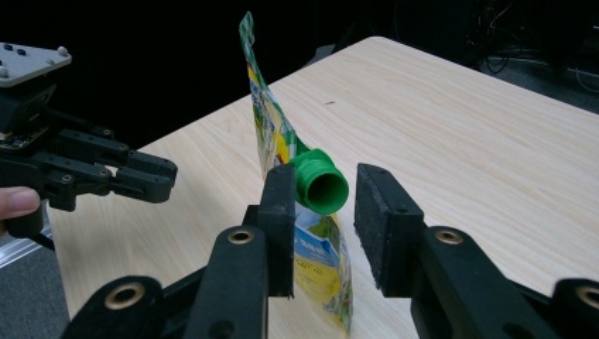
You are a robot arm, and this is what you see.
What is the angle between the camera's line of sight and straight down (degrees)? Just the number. 43
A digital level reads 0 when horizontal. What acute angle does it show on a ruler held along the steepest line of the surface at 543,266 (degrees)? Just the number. 0
